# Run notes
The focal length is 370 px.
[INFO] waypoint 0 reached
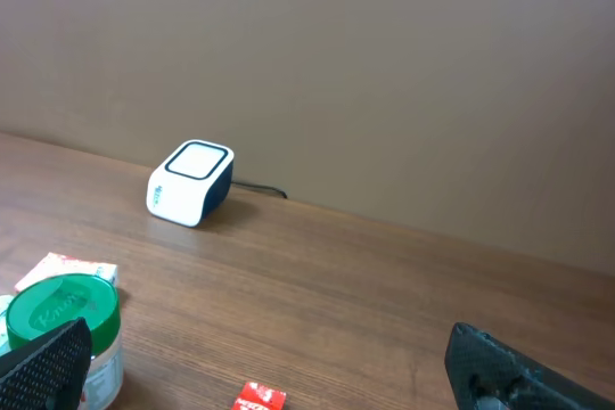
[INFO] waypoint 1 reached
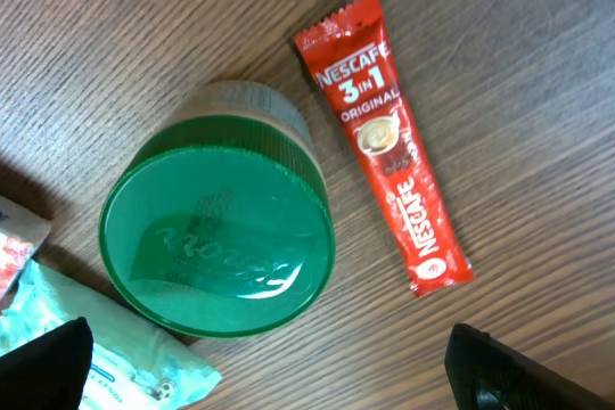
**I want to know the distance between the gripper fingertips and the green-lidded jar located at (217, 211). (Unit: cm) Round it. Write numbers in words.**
Four centimetres.

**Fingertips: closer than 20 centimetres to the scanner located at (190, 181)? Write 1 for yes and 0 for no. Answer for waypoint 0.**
0

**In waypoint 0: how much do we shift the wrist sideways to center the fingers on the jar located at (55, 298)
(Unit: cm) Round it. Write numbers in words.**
Left fourteen centimetres.

